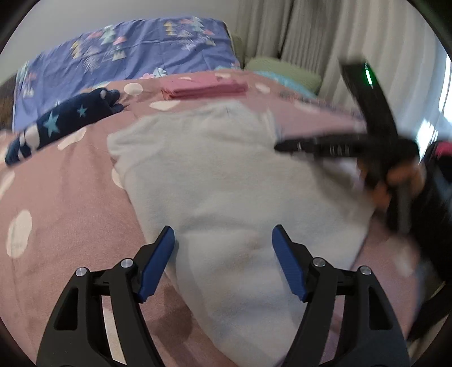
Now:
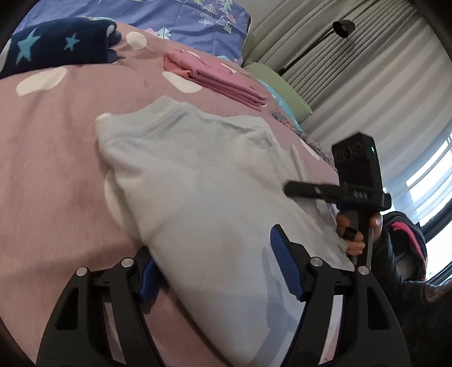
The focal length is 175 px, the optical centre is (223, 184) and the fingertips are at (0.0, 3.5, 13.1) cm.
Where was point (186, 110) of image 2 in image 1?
[157, 119]
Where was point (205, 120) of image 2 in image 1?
[174, 118]
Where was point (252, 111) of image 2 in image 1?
[233, 98]
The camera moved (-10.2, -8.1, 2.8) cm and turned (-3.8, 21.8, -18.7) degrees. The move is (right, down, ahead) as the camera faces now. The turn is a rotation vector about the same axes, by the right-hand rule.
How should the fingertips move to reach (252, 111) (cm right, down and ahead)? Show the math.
Match in image 1: (233, 98)
Lens distortion: small
With the camera's turn undone = (233, 98) rotated by (3.8, -21.8, 18.7) degrees = (196, 78)
Parallax in x = 196 - 252 = -56 px
Pixels from centre = 196 - 223 = -27 px
Depth = (focal length * move right - pixels from centre * move ahead) / parallax = (175 * (-10.2) - (-27) * 2.8) / (-56) = (-1785 - (-75.6)) / (-56) = -1709.4 / (-56) = 30.5 cm
Right of the camera ~ 5.4 cm
Down from the camera ~ -13.8 cm
From the fingertips = (right, down, depth) - fingertips = (5.4, -13.8, 30.5) - (0.0, 3.5, 13.1) = (5.4, -17.3, 17.4) cm
Is that point where the fingertips would close? no
